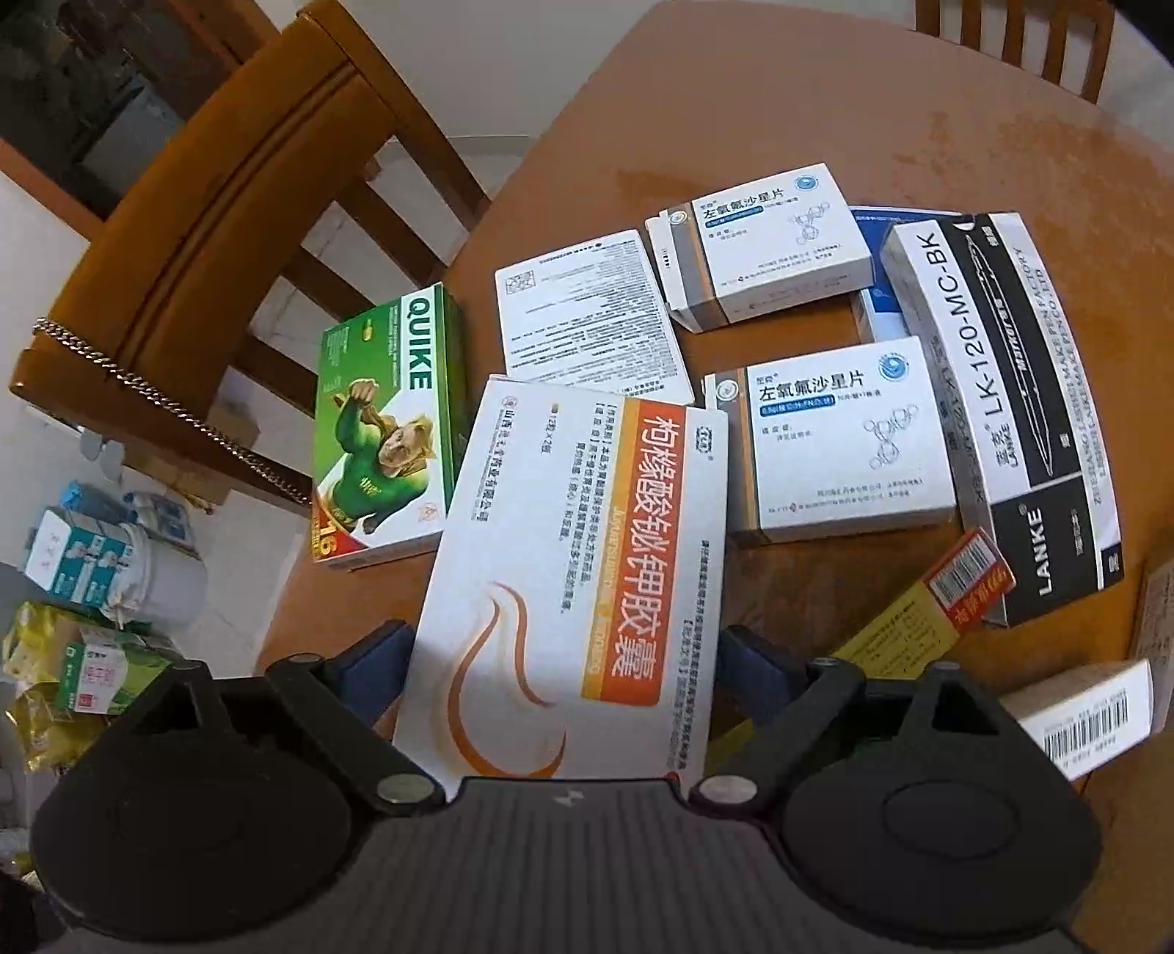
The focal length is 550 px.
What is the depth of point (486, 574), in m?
0.133
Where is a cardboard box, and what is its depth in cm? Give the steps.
Pixel: (564, 650)
Edges: (431, 580), (718, 618)
Size in pixels = sqrt((718 - 431)**2 + (618 - 580)**2) = 290 px
Physical size ~ 7.2 cm
Distance = focal length * physical size / size in pixels = 550 * 7.2 / 290 = 13.7 cm
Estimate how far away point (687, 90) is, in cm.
28.7
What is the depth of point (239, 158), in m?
0.302
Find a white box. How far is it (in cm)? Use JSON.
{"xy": [772, 243], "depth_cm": 19.6}
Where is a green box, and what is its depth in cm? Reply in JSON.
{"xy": [393, 402], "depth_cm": 23.0}
